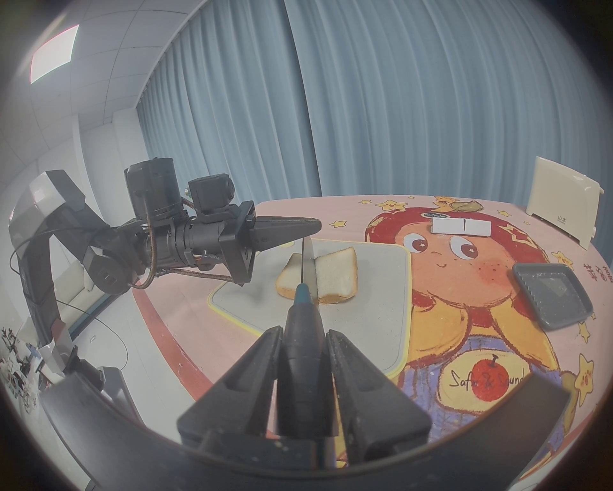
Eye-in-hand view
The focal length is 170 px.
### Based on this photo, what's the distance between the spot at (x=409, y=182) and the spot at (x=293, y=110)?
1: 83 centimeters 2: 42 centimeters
1

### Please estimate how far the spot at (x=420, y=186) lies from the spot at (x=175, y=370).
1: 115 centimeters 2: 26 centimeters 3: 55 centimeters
1

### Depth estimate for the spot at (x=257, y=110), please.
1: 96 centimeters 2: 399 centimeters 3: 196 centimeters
1

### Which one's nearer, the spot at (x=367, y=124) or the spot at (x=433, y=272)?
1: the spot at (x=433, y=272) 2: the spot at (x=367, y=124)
1

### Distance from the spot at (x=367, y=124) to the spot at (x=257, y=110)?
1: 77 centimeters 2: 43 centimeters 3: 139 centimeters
1

